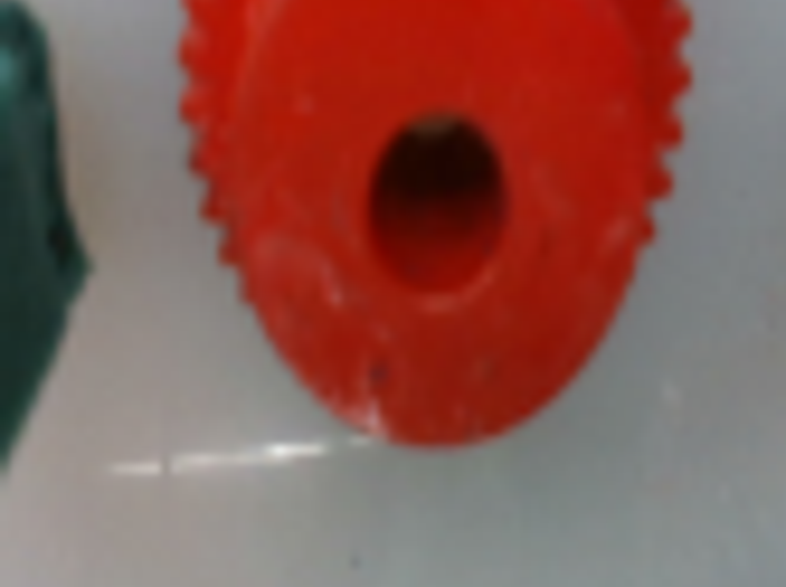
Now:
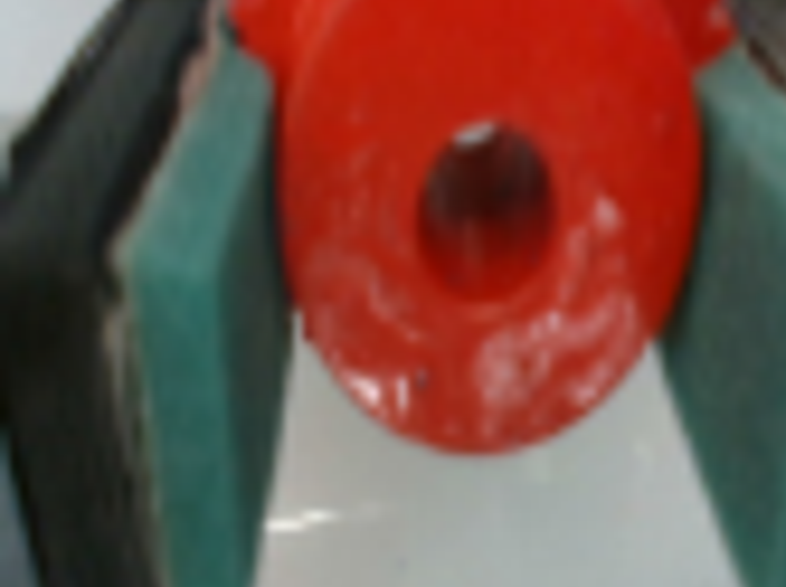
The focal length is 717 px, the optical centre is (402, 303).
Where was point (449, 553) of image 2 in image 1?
[348, 570]
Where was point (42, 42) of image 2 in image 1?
out of view
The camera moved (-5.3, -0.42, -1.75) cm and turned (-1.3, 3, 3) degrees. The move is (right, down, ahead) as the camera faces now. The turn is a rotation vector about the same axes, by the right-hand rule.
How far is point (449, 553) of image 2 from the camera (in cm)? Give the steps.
Match in image 1: (348, 570)
Lens distortion: too large to triangulate
Depth by eye ~ 30.6 cm
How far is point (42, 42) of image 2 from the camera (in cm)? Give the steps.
Match in image 1: out of view, so can't triangulate
Depth by eye ~ 24.6 cm
